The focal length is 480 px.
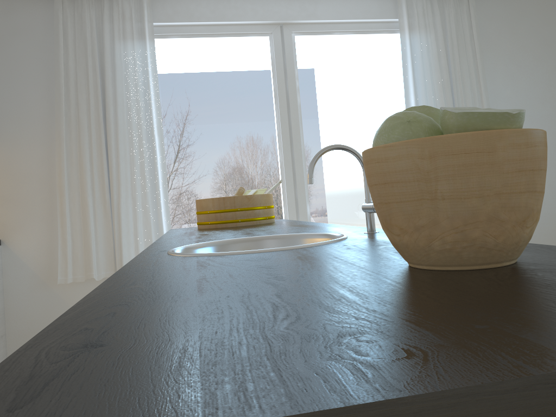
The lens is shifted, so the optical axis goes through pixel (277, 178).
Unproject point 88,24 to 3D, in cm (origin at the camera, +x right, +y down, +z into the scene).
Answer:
(-136, -111, 346)

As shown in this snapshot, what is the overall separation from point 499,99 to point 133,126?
299 centimetres

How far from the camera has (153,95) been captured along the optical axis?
11.6 feet

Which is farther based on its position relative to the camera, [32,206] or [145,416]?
[32,206]

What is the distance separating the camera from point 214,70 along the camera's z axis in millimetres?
3755

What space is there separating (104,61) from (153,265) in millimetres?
2983

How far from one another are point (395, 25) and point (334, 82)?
72 centimetres

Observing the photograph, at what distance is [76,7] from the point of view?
3471mm

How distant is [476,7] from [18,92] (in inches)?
145

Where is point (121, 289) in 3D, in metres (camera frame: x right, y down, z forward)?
(-0.19, 0.13, 0.58)

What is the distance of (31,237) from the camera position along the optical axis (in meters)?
3.36

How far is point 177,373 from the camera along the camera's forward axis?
0.86 feet

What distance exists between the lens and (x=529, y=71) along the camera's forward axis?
4.13m

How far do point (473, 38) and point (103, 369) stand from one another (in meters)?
4.30

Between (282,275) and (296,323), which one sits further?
(282,275)

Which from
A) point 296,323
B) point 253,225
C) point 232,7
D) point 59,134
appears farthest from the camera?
point 232,7

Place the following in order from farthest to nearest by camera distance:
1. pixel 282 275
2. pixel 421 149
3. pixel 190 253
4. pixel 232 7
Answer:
pixel 232 7 > pixel 190 253 > pixel 282 275 > pixel 421 149

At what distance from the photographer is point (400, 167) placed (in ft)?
1.66

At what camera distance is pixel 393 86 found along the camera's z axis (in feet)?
13.1

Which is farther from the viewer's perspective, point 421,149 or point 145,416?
point 421,149

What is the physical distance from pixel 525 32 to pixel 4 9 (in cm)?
415

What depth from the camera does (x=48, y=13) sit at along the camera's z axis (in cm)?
348

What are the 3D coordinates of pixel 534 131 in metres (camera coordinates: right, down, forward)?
(0.26, -0.05, 0.49)
